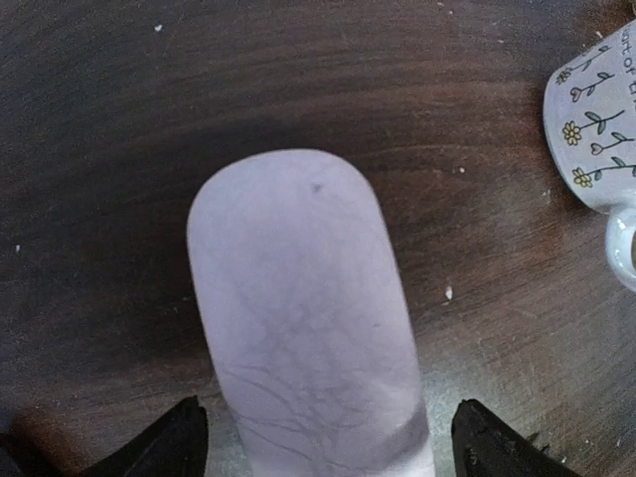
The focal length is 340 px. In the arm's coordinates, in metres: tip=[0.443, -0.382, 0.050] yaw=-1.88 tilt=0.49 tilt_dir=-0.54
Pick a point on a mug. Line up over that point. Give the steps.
Mug: pixel (590, 93)
Spot straight below the gripper: (330, 422)
Offset right in the picture ≈ 0.109 m
Offset up in the picture ≈ 0.119 m
Picture right, in the arm's axes = (cos(yaw), sin(yaw)) = (cos(-1.88), sin(-1.88)) = (-0.304, -0.953)
Picture up, in the arm's axes = (-sin(yaw), cos(yaw)) = (0.953, -0.304)
Move = offset right · picture right + offset up · picture up = 0.109 · (-0.304, -0.953) + 0.119 · (0.953, -0.304) = (0.080, -0.140) m
Target = tip + move = (0.443, -0.382) + (0.080, -0.140) = (0.523, -0.522) m
Distance to move = √(0.080² + (-0.140)²) = 0.161 m
Lined up before the move (within 0.02 m)? 0.161 ≥ 0.02, so no
